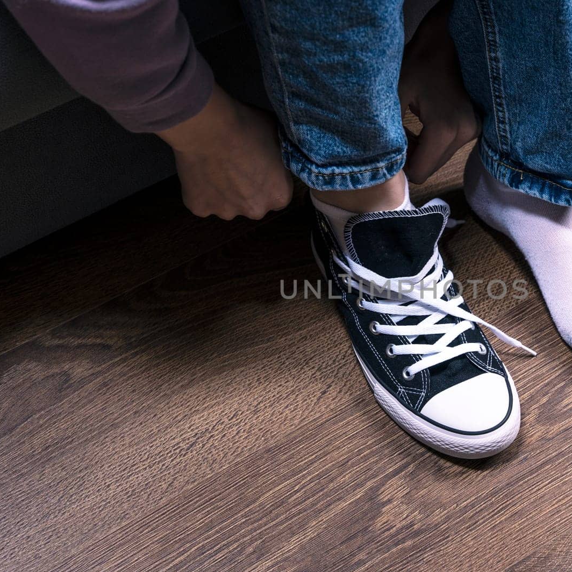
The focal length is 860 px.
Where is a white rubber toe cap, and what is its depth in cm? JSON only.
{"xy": [471, 404], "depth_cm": 68.9}
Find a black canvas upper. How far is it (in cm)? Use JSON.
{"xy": [395, 261], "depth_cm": 69.8}
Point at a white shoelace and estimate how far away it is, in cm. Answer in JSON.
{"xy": [417, 305], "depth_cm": 71.8}
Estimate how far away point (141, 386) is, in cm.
74.7
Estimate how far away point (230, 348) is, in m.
0.77
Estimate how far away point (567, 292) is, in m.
0.76
